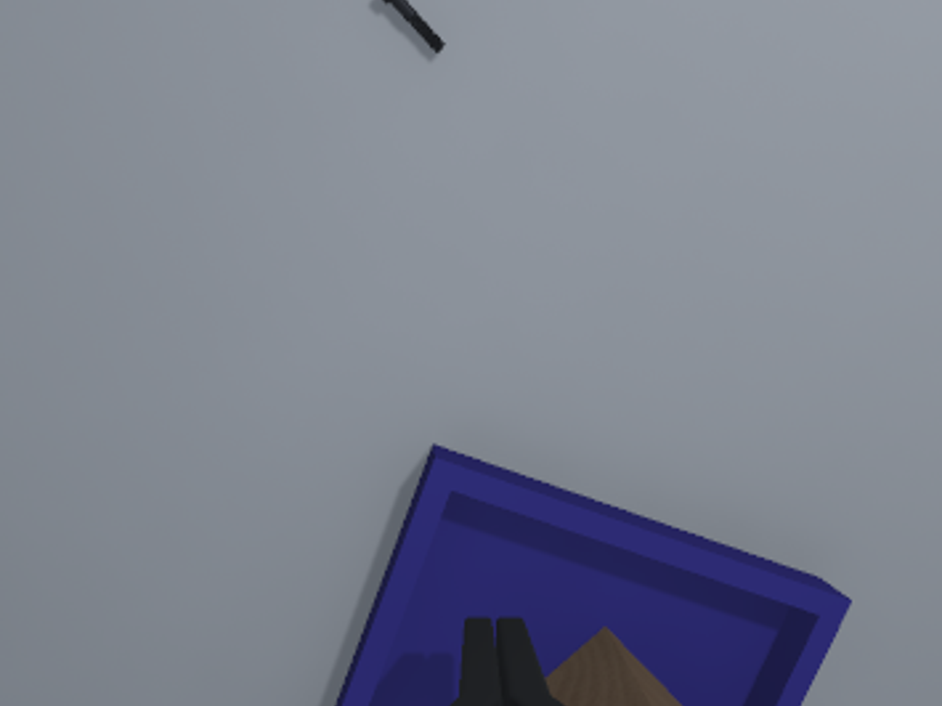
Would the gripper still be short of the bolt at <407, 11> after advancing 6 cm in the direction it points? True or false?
False
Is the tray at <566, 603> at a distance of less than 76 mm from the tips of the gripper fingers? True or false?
True
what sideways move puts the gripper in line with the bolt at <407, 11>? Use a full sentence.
The side-to-side move that centers the gripper on the bolt at <407, 11> is 0.020 m left.
